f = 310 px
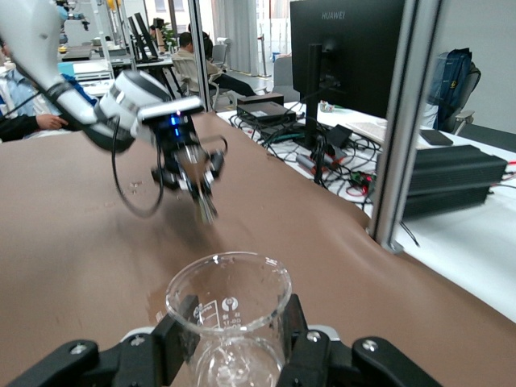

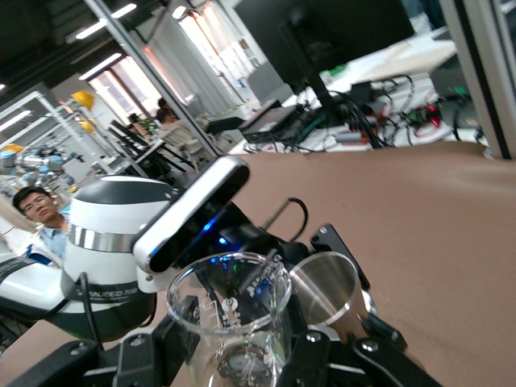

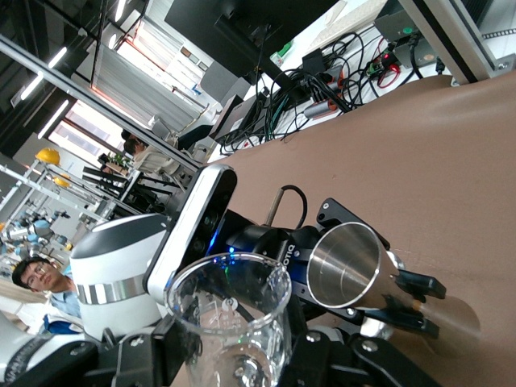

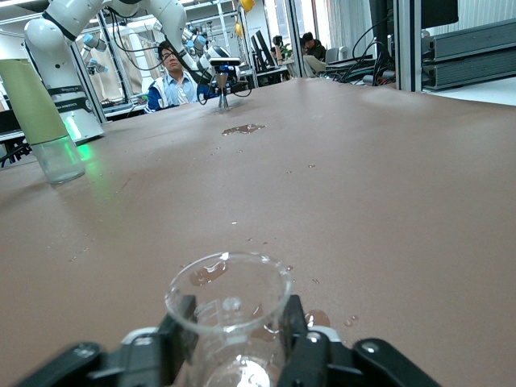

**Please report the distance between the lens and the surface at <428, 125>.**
From where the picture was taken, the surface at <428, 125> is about 0.472 m away.

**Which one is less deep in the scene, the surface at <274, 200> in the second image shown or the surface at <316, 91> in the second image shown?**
The nearer to the camera, of the surface at <274, 200> in the second image shown and the surface at <316, 91> in the second image shown, is the surface at <274, 200> in the second image shown.

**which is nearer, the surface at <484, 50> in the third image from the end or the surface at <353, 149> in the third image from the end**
Comparing the surface at <484, 50> in the third image from the end with the surface at <353, 149> in the third image from the end, the nearer to the camera is the surface at <484, 50> in the third image from the end.

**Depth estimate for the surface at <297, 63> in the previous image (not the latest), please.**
The picture puts the surface at <297, 63> in the previous image (not the latest) at a depth of 1.224 m.

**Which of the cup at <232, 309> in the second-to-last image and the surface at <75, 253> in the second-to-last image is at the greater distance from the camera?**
Seen from the camera, of the cup at <232, 309> in the second-to-last image and the surface at <75, 253> in the second-to-last image the further one is the surface at <75, 253> in the second-to-last image.

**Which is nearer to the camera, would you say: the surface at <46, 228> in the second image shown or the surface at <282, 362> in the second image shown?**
Checking the surface at <46, 228> in the second image shown against the surface at <282, 362> in the second image shown, the one with less depth is the surface at <282, 362> in the second image shown.

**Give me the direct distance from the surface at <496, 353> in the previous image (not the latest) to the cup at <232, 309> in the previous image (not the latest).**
The vector from the surface at <496, 353> in the previous image (not the latest) to the cup at <232, 309> in the previous image (not the latest) has a length of 0.265 m.

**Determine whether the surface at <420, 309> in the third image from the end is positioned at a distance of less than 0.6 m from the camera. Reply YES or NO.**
YES

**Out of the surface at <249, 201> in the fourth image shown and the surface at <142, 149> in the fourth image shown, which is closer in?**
The nearer to the camera, of the surface at <249, 201> in the fourth image shown and the surface at <142, 149> in the fourth image shown, is the surface at <249, 201> in the fourth image shown.

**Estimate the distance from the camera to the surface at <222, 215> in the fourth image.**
The range from the camera to the surface at <222, 215> in the fourth image is 0.333 m.

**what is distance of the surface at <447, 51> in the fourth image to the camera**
From where the picture was taken, the surface at <447, 51> in the fourth image is about 0.719 m away.

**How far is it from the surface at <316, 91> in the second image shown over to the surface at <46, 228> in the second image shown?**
The vector from the surface at <316, 91> in the second image shown to the surface at <46, 228> in the second image shown has a length of 1.820 m.

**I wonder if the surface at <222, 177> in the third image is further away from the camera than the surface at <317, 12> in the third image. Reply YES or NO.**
NO

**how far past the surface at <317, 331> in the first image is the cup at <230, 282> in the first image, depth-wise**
Behind the surface at <317, 331> in the first image, at a greater camera distance, sits the cup at <230, 282> in the first image, by 0.037 m.

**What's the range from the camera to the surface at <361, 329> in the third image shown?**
The surface at <361, 329> in the third image shown sits 0.201 m from the camera.

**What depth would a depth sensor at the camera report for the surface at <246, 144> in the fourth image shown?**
The z-distance from the camera to the surface at <246, 144> in the fourth image shown is 0.600 m.

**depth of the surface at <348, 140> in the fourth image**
Judging by eye, the surface at <348, 140> in the fourth image is 0.485 m from the camera.

